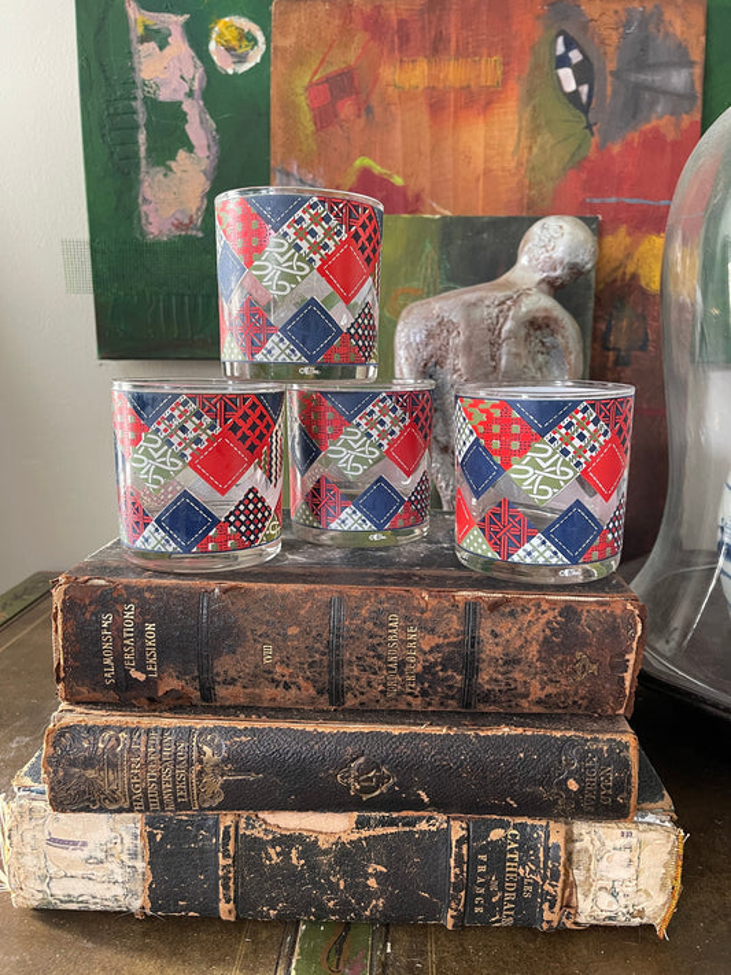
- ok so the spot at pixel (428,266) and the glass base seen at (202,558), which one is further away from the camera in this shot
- the spot at pixel (428,266)
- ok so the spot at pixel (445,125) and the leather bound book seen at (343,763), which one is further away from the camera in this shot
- the spot at pixel (445,125)
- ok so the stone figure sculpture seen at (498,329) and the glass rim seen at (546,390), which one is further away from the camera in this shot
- the stone figure sculpture
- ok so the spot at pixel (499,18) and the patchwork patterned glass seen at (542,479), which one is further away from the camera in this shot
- the spot at pixel (499,18)
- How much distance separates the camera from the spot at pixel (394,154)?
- about 68.1 centimetres
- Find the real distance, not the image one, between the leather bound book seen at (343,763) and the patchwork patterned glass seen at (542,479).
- about 14.1 centimetres
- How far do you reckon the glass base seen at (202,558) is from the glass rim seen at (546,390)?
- about 17.3 centimetres
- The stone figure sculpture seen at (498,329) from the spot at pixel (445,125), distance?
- about 14.9 centimetres
